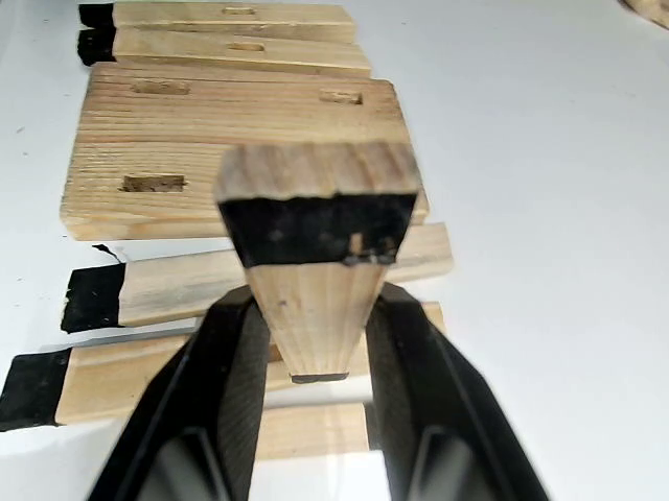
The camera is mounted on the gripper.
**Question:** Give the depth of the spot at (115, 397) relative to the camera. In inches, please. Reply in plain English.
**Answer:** Estimated at 5.9in.

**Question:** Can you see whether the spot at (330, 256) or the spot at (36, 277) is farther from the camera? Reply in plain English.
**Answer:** That would be the spot at (36, 277).

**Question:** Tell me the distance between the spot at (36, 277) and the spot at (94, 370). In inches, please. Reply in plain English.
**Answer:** 2.7in or so.

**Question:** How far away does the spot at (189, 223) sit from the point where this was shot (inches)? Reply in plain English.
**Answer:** Maybe 7.2in.

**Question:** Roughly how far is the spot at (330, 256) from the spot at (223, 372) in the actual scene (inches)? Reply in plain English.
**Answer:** About 1.2in.

